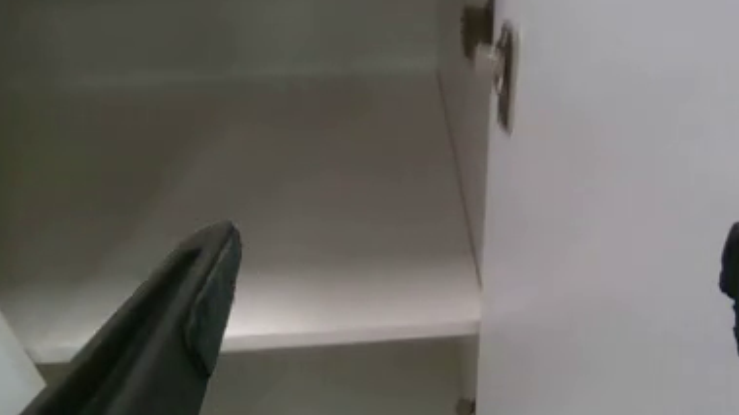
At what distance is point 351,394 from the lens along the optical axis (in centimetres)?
75.8

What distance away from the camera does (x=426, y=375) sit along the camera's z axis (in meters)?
0.767

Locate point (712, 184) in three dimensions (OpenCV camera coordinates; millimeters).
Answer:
(95, -7, 168)

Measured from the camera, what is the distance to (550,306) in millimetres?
321

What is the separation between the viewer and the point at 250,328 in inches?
20.28

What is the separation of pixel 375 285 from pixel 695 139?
0.385m

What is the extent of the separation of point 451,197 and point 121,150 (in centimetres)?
37.5

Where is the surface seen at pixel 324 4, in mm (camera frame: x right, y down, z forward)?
(-52, -244, 804)

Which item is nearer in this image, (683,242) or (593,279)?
(683,242)

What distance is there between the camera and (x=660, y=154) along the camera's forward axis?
0.196 metres

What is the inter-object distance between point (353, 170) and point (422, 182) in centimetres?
7.5

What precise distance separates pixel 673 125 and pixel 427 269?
1.224 feet

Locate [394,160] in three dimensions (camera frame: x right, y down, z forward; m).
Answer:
(0.028, -0.049, 0.687)

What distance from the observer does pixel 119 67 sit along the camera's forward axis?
2.815ft

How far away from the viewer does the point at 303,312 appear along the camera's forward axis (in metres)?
0.524

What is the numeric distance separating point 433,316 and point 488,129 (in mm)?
175

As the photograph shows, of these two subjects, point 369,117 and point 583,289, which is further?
point 369,117

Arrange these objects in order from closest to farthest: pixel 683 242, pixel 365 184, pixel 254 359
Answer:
pixel 683 242, pixel 365 184, pixel 254 359

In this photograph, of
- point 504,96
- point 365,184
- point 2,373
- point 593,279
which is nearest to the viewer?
point 593,279

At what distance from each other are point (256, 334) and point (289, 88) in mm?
401

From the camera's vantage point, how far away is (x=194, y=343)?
0.100 metres

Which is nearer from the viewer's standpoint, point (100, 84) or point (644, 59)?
point (644, 59)

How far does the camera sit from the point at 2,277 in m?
0.592
